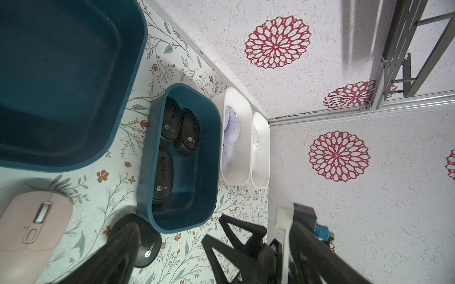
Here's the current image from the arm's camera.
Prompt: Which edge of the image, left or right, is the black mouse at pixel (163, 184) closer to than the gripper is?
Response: left

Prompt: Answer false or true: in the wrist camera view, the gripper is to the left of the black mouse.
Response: false

